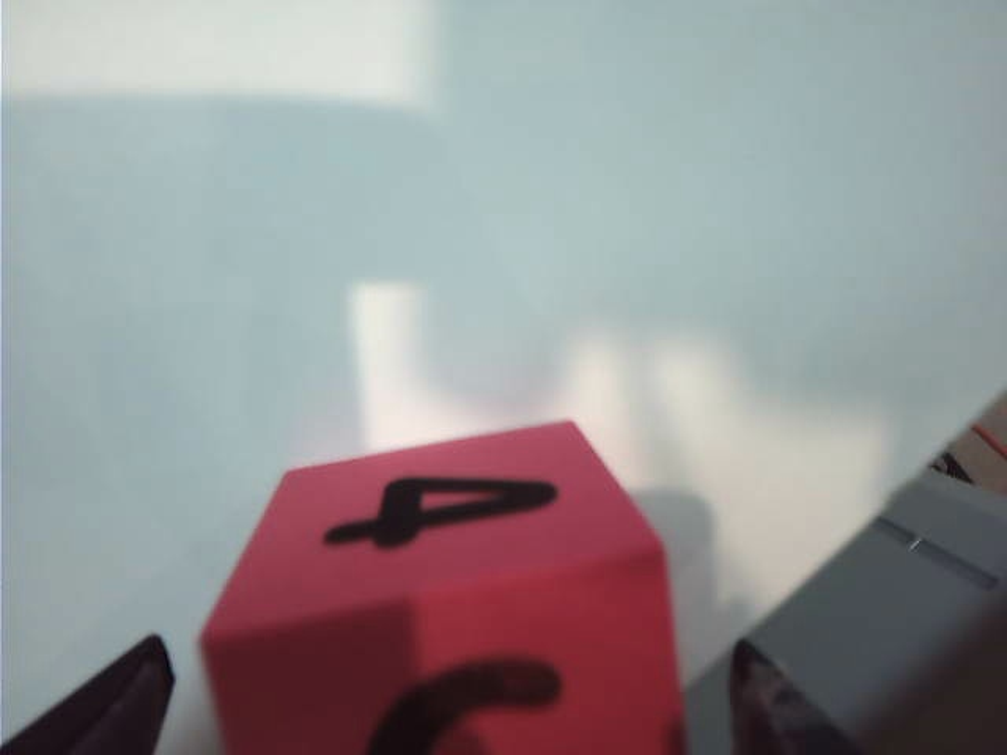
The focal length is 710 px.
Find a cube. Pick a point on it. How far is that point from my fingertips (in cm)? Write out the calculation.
Where the fingertips would meet: pixel (447, 665), depth ≈ 9.5 cm
Cube: pixel (449, 604), depth ≈ 7.8 cm
Ahead = object depth - fingertip depth = 7.8 - 9.5 = -1.7 cm
Right of the fingertips ≈ 0.2 cm
Down from the fingertips ≈ -1.3 cm
Total distance = √(ahead² + right² + down²) = √((-1.7)² + 0.2² + (-1.3)²) = 2.1 cm
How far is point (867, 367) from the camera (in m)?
0.133
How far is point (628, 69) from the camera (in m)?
0.117
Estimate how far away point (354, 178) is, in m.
0.115
